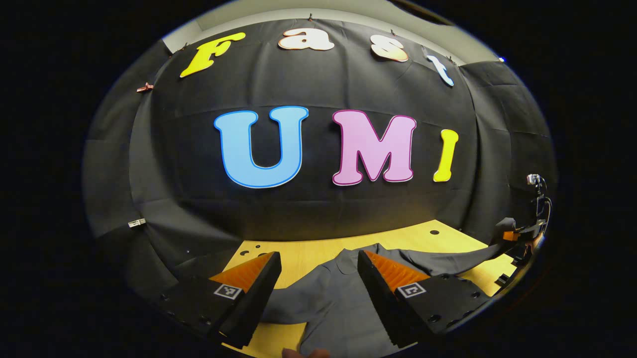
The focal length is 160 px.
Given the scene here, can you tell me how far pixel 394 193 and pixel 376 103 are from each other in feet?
1.43

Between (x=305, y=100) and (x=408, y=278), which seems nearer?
(x=408, y=278)

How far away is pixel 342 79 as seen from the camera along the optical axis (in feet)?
1.56

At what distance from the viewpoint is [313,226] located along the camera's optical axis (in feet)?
2.16

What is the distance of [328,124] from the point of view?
1.710 ft

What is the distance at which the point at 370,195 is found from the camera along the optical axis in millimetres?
629

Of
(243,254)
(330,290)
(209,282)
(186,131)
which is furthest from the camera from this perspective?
(243,254)

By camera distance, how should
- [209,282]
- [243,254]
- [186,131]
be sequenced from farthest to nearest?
[243,254], [186,131], [209,282]

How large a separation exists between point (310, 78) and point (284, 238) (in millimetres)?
766

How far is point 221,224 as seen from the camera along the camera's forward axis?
1.973 feet

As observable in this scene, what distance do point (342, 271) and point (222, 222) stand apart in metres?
0.54

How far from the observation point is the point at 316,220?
64.7 centimetres

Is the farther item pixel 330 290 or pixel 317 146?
pixel 317 146

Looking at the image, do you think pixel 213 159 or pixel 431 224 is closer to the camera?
pixel 213 159

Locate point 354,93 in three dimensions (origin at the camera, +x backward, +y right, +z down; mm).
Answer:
(-494, 136, -380)

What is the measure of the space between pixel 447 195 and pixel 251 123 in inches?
40.51

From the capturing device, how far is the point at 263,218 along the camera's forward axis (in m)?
0.62

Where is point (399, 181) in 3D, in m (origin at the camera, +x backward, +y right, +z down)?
(-0.611, 0.349, -0.009)

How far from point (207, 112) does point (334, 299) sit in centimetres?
81.1

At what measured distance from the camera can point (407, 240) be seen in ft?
2.05

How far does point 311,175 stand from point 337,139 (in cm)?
17.4

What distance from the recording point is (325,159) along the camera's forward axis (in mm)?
560

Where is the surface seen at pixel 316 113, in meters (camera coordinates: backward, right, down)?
(-0.505, -0.004, -0.276)
